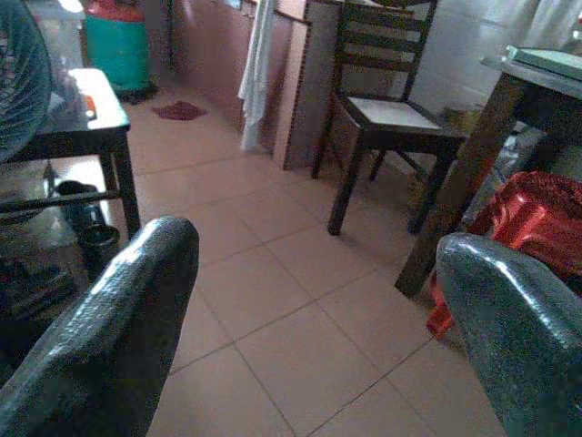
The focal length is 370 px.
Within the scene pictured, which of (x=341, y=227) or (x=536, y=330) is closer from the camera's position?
(x=536, y=330)

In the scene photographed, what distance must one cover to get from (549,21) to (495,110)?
0.648 meters

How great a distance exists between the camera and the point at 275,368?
87.1cm

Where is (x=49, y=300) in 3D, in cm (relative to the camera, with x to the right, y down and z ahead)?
(-59.5, 20.5, 88.5)

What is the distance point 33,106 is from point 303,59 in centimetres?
105.7

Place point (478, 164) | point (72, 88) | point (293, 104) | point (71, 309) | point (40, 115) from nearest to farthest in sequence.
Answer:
point (71, 309)
point (40, 115)
point (72, 88)
point (478, 164)
point (293, 104)

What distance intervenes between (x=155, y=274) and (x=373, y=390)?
91.4 cm

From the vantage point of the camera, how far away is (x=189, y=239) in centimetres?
9.3

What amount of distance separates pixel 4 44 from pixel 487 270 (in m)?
0.511

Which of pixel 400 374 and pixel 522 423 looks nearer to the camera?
pixel 522 423

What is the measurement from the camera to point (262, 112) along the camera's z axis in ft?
5.098

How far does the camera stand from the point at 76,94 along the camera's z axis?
2.423 feet

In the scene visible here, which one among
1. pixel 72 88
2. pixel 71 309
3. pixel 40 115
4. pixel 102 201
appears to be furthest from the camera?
pixel 102 201

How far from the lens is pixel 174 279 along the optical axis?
8.2 cm

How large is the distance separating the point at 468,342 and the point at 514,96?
829mm

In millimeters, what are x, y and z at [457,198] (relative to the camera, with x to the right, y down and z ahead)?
(404, -43, 918)

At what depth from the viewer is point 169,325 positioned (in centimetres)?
8.0

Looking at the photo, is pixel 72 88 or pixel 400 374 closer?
pixel 72 88

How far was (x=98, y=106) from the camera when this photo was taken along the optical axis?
34.63 inches

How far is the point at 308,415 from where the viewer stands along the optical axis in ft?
2.639

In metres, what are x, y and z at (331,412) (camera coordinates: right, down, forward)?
(0.080, 0.436, 0.814)

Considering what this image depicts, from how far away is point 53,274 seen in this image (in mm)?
916

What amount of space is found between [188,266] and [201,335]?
34.66 inches
